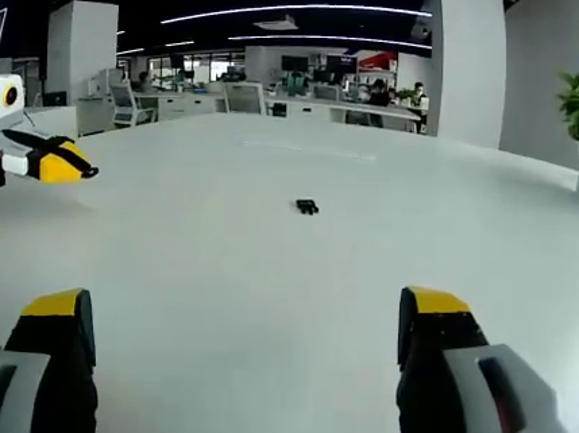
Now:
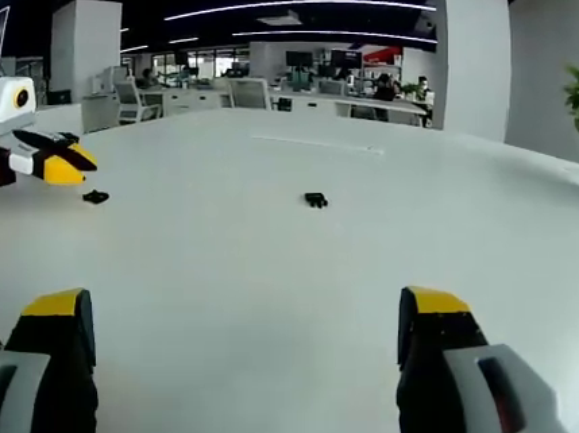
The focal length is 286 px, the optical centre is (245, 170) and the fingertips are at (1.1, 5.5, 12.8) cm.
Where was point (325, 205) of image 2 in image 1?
[316, 211]
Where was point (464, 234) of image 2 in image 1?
[453, 243]
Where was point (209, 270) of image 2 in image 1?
[200, 277]
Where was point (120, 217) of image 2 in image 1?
[116, 220]
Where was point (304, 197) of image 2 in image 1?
[295, 204]
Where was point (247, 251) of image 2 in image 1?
[237, 258]
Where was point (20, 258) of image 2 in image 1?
[15, 263]
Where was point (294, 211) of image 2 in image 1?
[286, 217]
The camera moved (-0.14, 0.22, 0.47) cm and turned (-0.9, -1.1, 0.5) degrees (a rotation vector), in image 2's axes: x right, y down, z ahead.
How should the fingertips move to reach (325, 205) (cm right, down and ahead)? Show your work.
Match in image 1: (316, 211)
Lens distortion: small
Corrected for the turn = (316, 211) rotated by (0.9, 1.1, -0.5) degrees = (322, 206)
Shift in x = 322 - 325 = -3 px, too small to triangulate
Depth ~ 30.6 cm
Right of the camera ~ 8.8 cm
Down from the camera ~ 3.8 cm
From the fingertips = (right, down, depth) - fingertips = (8.8, 3.8, 30.6) - (1.1, 5.5, 12.8) = (7.7, -1.7, 17.8) cm
Between the fingers? no
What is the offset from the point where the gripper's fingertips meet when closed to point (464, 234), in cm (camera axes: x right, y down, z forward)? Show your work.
Match in image 1: (453, 243)
Lens distortion: too large to triangulate
Depth ~ 23.0 cm
Right of the camera ~ 23.1 cm
Down from the camera ~ 6.7 cm
From the fingertips = (right, down, depth) - fingertips = (23.1, 6.7, 23.0) - (1.1, 5.5, 12.8) = (22.0, 1.2, 10.2) cm
Between the fingers? no
